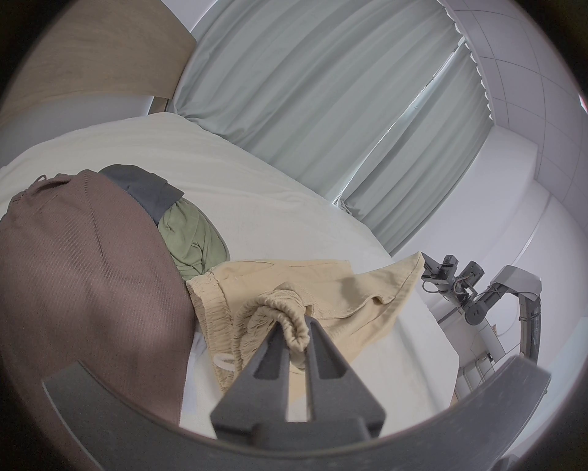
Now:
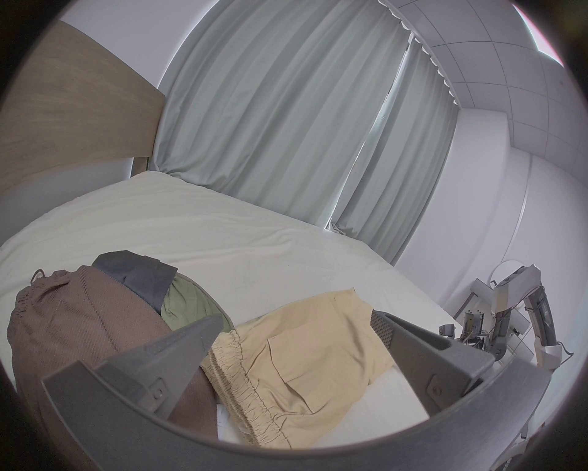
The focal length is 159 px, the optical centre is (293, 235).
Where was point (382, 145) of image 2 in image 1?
[408, 135]
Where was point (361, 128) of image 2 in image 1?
[391, 112]
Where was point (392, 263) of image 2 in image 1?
[391, 254]
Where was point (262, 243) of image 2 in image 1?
[270, 196]
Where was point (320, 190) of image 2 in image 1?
[336, 163]
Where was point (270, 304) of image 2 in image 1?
[270, 249]
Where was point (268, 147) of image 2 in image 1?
[292, 109]
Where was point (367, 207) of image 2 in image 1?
[379, 192]
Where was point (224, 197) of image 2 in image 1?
[239, 150]
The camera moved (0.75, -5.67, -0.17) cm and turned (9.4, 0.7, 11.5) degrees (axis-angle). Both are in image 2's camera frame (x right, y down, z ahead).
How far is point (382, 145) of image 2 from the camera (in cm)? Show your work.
Same point in image 1: (408, 135)
Lens distortion: too large to triangulate
Depth ≈ 118.5 cm
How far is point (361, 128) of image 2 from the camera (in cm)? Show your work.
Same point in image 1: (391, 112)
Lens distortion: too large to triangulate
Depth ≈ 107.4 cm
